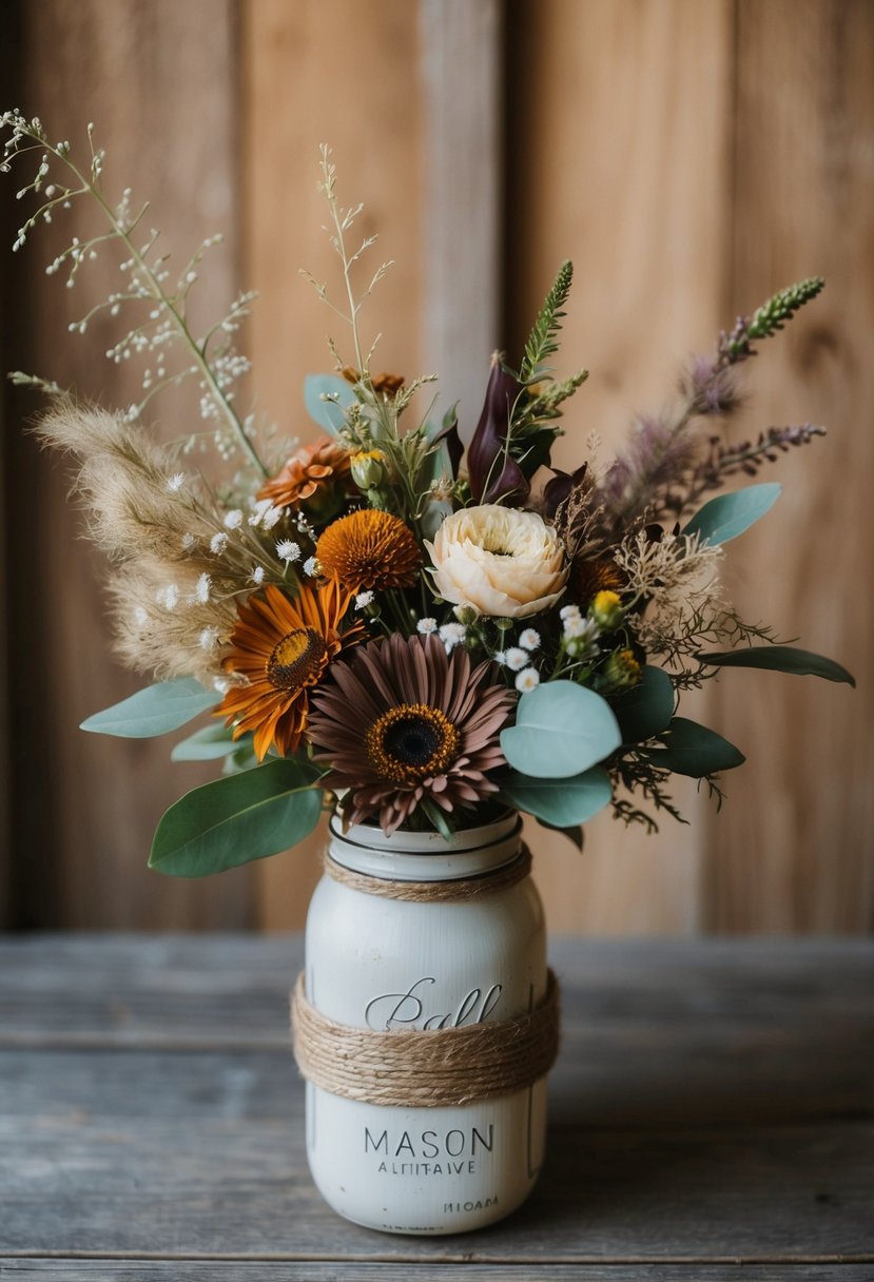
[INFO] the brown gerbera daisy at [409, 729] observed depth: 69.3 cm
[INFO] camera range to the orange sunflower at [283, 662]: 70.3 cm
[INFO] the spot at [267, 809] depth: 72.7 cm
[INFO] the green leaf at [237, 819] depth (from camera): 72.2 cm
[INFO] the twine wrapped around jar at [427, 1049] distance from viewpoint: 71.7 cm
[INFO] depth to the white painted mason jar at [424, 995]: 71.6 cm
